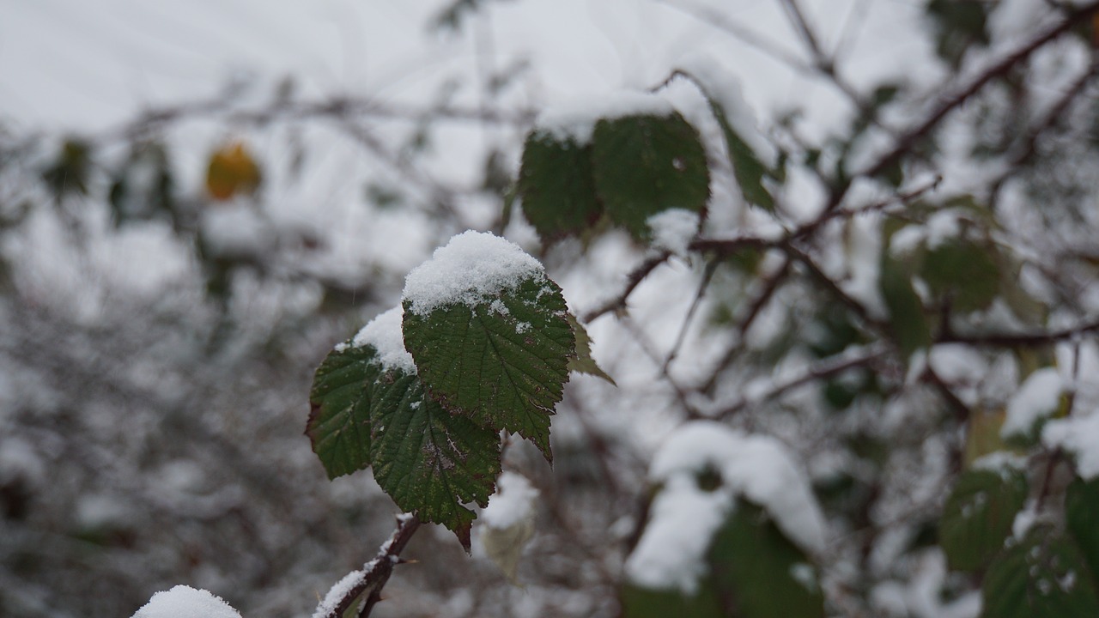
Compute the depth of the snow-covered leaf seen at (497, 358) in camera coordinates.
259 mm
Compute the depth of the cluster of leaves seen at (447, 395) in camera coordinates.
252 mm
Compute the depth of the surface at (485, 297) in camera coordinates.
263 mm
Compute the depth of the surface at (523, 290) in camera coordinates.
263 mm
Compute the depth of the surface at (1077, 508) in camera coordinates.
388 mm
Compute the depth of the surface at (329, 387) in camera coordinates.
287 mm
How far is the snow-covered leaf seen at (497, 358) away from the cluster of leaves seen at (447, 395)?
21 mm
